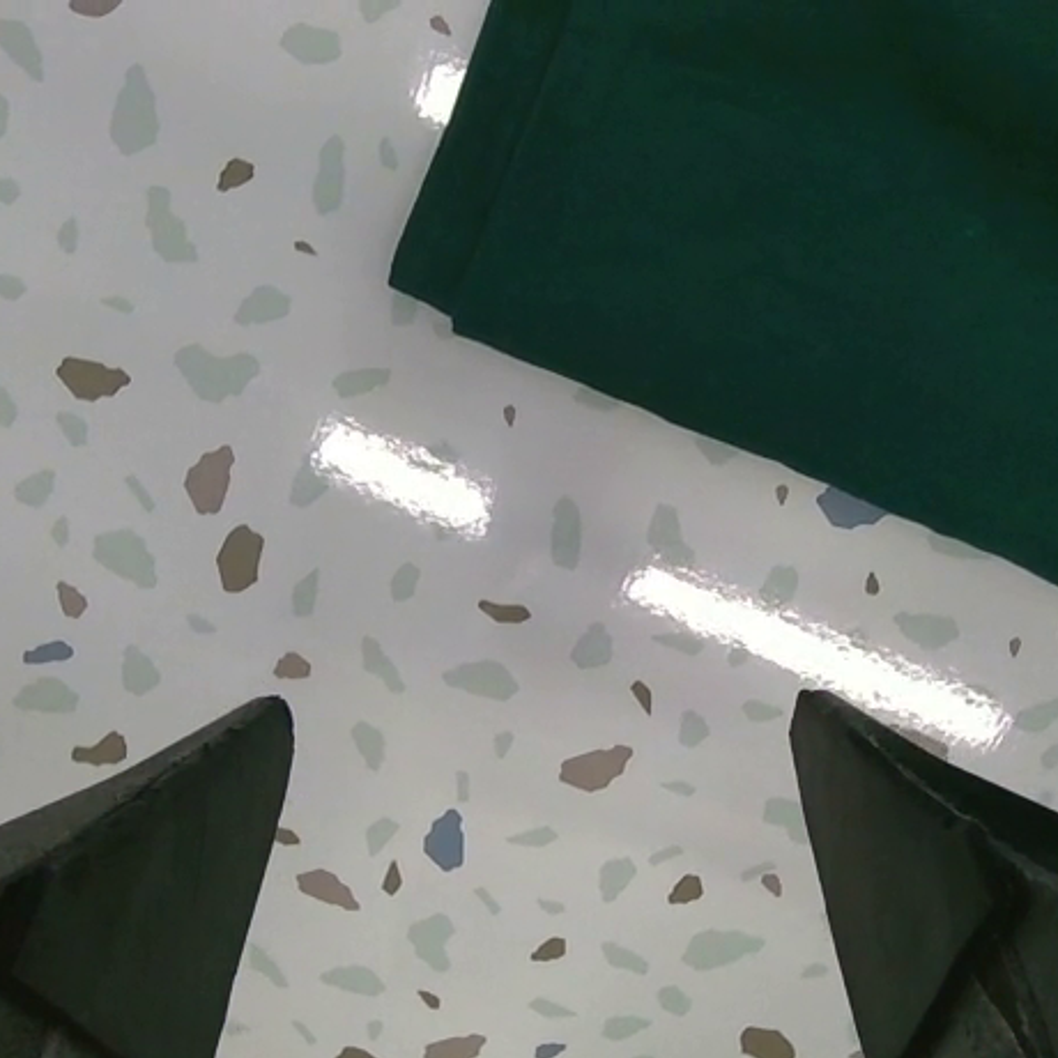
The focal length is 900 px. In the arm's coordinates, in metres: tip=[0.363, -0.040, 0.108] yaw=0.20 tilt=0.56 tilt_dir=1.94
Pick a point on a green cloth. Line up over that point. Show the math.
Green cloth: pixel (969, 258)
Spot straight below the gripper: (592, 549)
Error right in the picture ≈ 0.086 m
Error up in the picture ≈ 0.074 m
Picture right, in the arm's axes = (cos(yaw), sin(yaw)) = (cos(0.20), sin(0.20)) = (0.980, 0.199)
Picture up, in the arm's axes = (-sin(yaw), cos(yaw)) = (-0.199, 0.980)
Move = error right * picture right + error up * picture up = 0.086 * (0.980, 0.199) + 0.074 * (-0.199, 0.980) = (0.070, 0.090) m
New position = tip + move = (0.363, -0.040) + (0.070, 0.090) = (0.433, 0.050) m
Length of the move = sqrt(0.070^2 + 0.090^2) = 0.114 m
Lined up before moving (within 0.02 m)? 0.114 >= 0.02, so no
